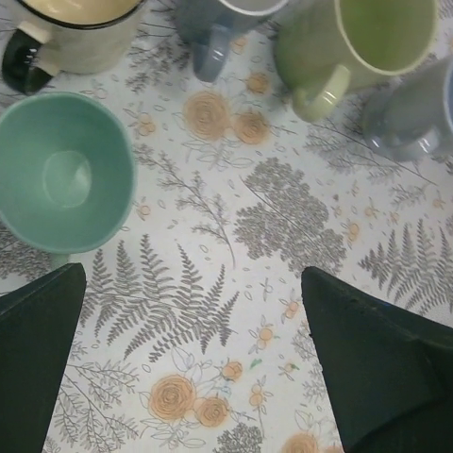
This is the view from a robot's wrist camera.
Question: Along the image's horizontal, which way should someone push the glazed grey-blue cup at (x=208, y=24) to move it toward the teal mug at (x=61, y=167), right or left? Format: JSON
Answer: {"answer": "left"}

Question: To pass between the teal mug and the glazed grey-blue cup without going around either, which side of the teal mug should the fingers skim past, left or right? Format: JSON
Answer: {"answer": "right"}

